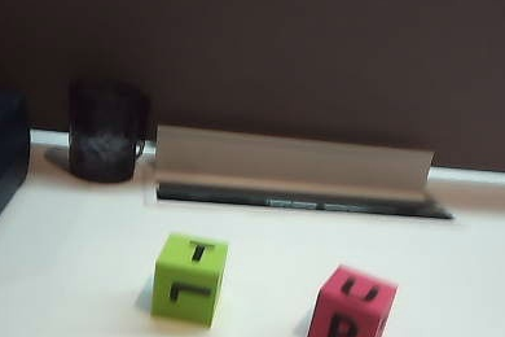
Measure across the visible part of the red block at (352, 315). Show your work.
Actual span ≈ 5.4 cm
Edges: (315, 302), (384, 326)
Span in pixels = √((384 - 315)² + (326 - 302)²) = 73 px
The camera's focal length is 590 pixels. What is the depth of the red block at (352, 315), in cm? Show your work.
Depth = focal length × actual span / span in pixels = 590 × 5.4 / 73 = 43.6 cm
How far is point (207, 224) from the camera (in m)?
0.625
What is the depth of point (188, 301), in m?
0.456
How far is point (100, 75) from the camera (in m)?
0.690
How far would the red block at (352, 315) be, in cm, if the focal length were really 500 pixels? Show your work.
Depth = focal length × actual span / span in pixels = 500 × 5.4 / 73 = 37.0 cm
